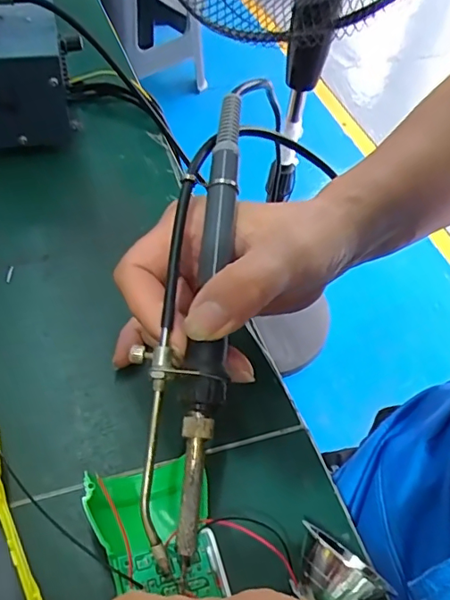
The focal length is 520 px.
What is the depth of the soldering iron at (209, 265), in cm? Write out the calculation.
Opposite edges: (221, 106), (191, 560)
True size across the line of sight ≈ 19.4 cm
Size in pixels = √((221 − 191)² + (560 − 106)²) = 455 px
Depth = focal length × true size ÷ size in pixels = 520 × 19.4 ÷ 455 = 22.2 cm
